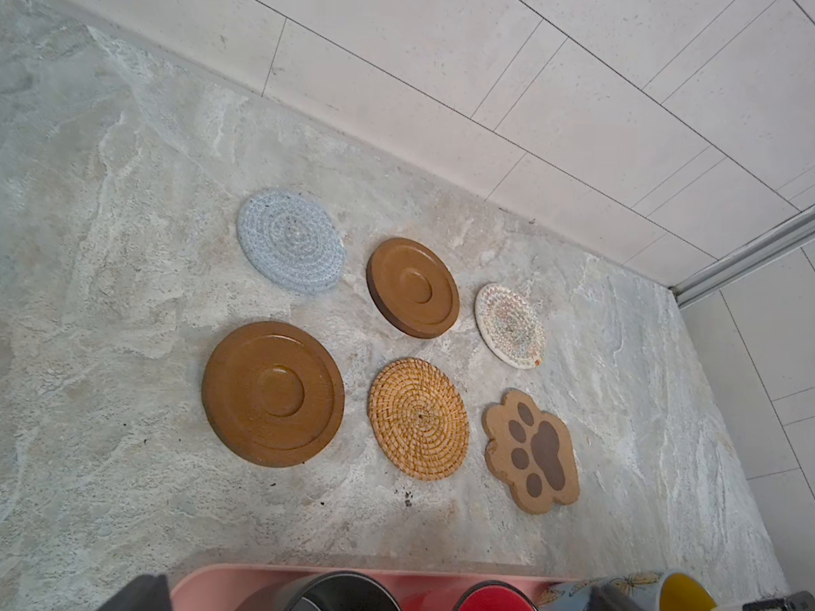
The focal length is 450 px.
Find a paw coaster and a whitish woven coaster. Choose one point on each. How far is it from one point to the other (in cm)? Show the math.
Paw coaster: pixel (529, 452), depth: about 46.3 cm
Whitish woven coaster: pixel (290, 238), depth: about 42.6 cm
Difference across the image: about 30.7 cm
Depth difference = 46.3 - 42.6 = 3.7 cm
Total distance = sqrt(difference across the image^2 + depth difference^2) = sqrt(30.7^2 + 3.7^2) = 30.9 cm
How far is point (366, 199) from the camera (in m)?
0.51
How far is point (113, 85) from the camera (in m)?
0.41
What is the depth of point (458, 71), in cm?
51.8
